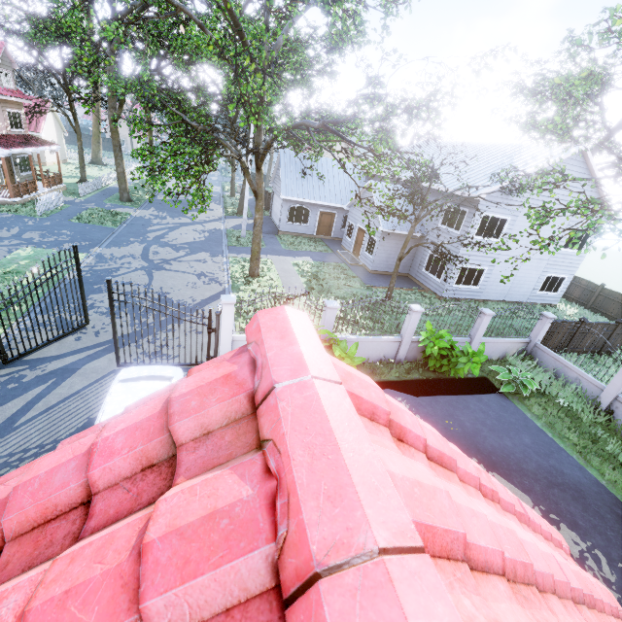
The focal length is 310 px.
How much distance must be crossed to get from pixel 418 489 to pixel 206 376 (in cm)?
94

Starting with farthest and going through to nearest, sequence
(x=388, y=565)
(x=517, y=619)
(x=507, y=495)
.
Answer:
(x=507, y=495) → (x=517, y=619) → (x=388, y=565)

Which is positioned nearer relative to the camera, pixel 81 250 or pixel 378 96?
pixel 378 96

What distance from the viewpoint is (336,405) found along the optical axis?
105cm

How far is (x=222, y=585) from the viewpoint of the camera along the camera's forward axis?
75 cm

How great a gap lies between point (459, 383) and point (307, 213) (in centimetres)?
1937

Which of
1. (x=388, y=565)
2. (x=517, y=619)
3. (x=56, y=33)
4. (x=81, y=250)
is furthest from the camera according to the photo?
(x=56, y=33)

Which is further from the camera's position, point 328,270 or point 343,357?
point 328,270

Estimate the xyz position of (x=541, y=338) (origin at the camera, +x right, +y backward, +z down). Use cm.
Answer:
(1014, -1366, 122)

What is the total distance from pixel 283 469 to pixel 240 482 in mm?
149

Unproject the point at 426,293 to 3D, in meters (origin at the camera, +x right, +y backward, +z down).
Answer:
(7.20, -19.45, -1.12)

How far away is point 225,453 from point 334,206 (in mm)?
27549

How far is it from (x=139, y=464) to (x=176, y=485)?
264 mm

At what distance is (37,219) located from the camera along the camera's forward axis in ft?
63.7

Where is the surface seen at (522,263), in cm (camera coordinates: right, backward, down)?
(1318, -1939, -294)

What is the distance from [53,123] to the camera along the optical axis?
119 feet

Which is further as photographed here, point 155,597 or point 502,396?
point 502,396

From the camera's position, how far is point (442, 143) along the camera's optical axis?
85.6ft

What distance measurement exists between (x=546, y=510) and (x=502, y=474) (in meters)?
1.09

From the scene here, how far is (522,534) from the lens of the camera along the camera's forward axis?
68.4 inches

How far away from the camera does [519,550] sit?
1.43m

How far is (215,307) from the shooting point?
1382cm

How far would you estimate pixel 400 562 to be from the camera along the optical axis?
2.16 feet
